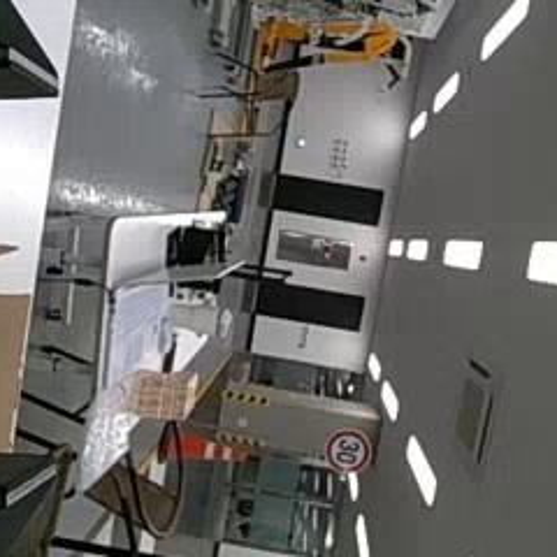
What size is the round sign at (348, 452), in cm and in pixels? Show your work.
Physical size ≈ 40.5 cm
Edge pixels: (348, 430), (348, 472)
Size in the image = 472 - 430 = 42 px
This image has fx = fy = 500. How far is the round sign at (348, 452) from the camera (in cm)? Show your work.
Depth = focal length · physical size / size in the image = 500 · 40.5 / 42 = 482.1 cm
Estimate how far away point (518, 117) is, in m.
4.520
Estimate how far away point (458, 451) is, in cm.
450.3
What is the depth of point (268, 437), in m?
8.130
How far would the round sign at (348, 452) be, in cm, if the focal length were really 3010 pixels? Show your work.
Depth = focal length · physical size / size in the image = 3010 · 40.5 / 42 = 2902.5 cm
